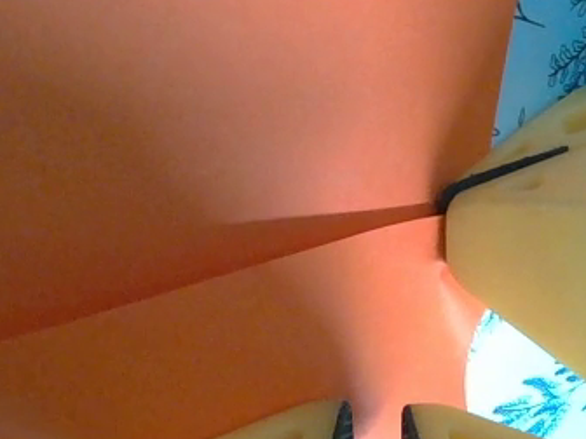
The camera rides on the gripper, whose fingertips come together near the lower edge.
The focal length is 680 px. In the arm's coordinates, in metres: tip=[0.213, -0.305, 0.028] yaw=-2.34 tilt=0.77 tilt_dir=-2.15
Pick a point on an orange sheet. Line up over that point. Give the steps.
Orange sheet: at (150, 25)
Where the gripper would land: (328, 399)
Error right in the image ≈ -0.020 m
Error up in the image ≈ 0.056 m
Image right, in the arm's axes = (cos(yaw), sin(yaw)) = (cos(-2.34), sin(-2.34)) = (-0.696, -0.718)
Image up, in the arm's axes = (-sin(yaw), cos(yaw)) = (0.718, -0.696)
Move = error right × image right + error up × image up = -0.020 × (-0.696, -0.718) + 0.056 × (0.718, -0.696) = (0.054, -0.025) m
Goal = tip + move = (0.213, -0.305) + (0.054, -0.025) = (0.267, -0.330) m
Distance to move = √(0.054² + (-0.025)²) = 0.060 m
Lined up before moving (within 0.02 m)? 0.060 ≥ 0.02, so no
